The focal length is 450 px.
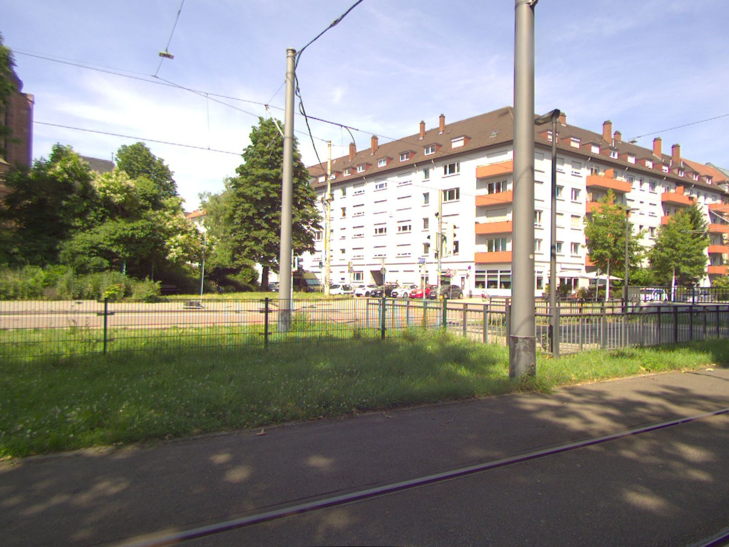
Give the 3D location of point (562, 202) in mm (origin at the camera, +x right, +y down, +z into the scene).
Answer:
(21423, -7366, 48893)

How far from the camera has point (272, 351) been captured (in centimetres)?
816

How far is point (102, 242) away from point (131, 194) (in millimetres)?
3578

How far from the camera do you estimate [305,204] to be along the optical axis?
41501 mm

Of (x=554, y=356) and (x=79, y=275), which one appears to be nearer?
(x=554, y=356)

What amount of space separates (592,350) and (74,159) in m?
31.8

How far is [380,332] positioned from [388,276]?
46418 mm

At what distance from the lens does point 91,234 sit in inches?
1155

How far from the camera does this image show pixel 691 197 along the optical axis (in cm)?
6186

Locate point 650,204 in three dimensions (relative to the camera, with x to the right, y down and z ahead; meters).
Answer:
(36.98, -8.54, 58.55)

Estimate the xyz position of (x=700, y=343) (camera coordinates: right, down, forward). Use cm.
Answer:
(739, 147, 997)

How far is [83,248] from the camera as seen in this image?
2924 centimetres

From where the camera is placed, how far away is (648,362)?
776 centimetres

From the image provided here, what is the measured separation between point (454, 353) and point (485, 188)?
42.4 meters

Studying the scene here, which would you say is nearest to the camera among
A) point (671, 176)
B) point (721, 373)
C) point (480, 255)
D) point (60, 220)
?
point (721, 373)

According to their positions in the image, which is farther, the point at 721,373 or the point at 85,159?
the point at 85,159

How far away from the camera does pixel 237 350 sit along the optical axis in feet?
26.4

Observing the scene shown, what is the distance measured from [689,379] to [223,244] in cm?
4095

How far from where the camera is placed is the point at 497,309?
9.38 metres

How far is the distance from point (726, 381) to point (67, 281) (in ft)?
99.8

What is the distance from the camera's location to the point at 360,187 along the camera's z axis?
6186 centimetres

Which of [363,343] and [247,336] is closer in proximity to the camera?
[363,343]

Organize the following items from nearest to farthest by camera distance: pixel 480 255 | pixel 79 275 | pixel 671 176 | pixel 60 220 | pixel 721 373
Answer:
pixel 721 373
pixel 79 275
pixel 60 220
pixel 480 255
pixel 671 176
